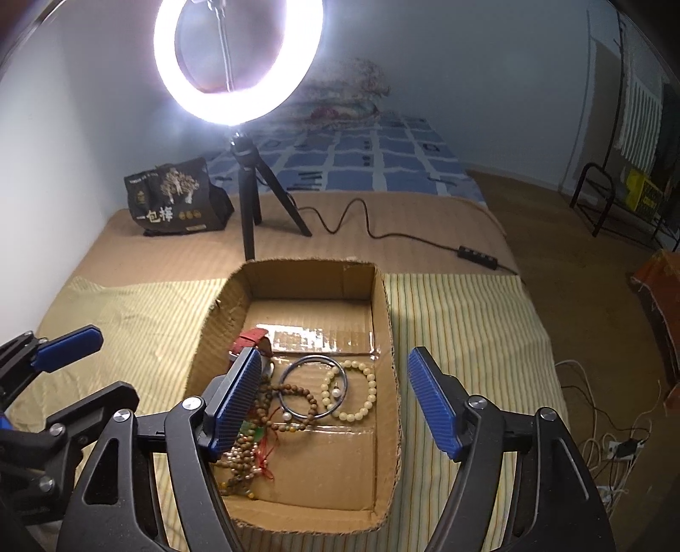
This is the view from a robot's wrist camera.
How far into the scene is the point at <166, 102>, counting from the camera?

Approximately 63.1 centimetres.

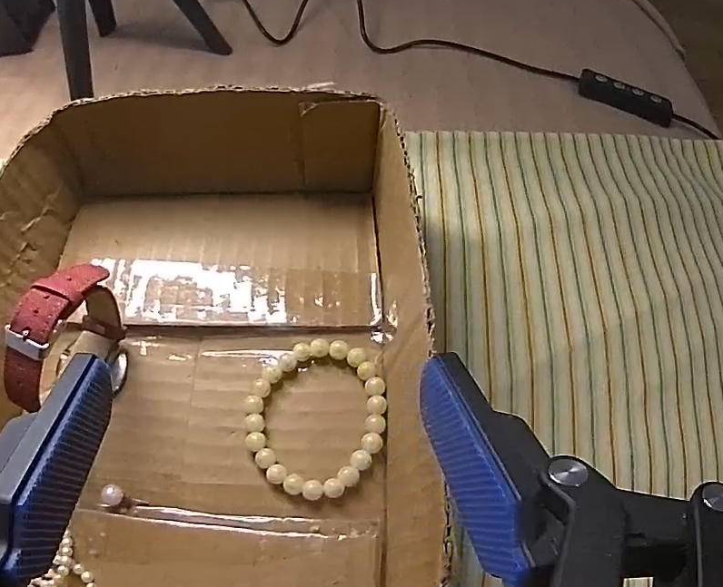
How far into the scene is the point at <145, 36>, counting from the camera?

Approximately 36.9 centimetres.

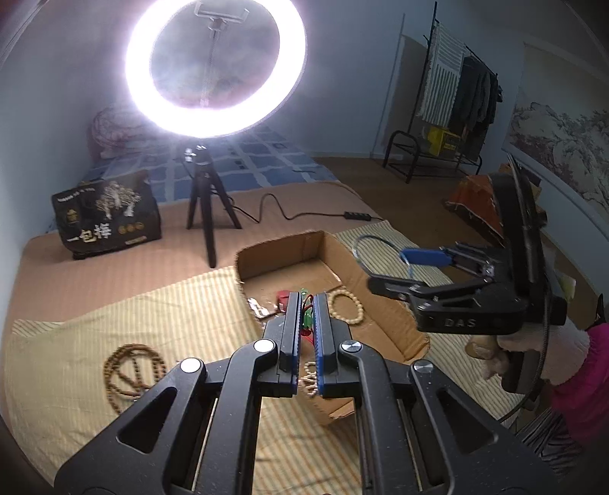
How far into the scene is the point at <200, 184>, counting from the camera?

Approximately 34.7 centimetres.

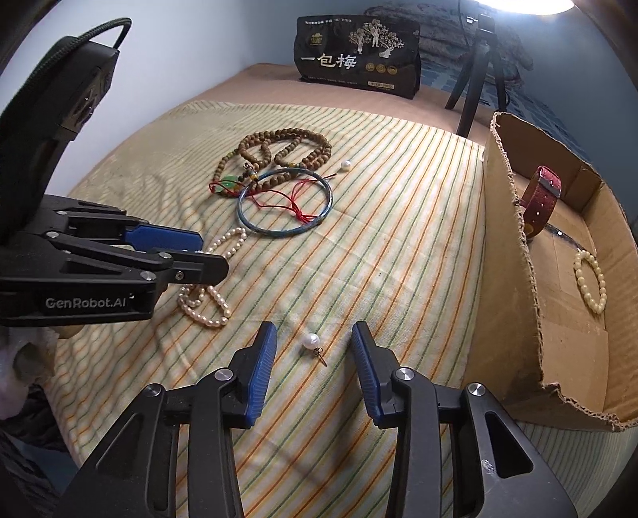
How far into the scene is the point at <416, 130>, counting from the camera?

Approximately 24.0 centimetres.

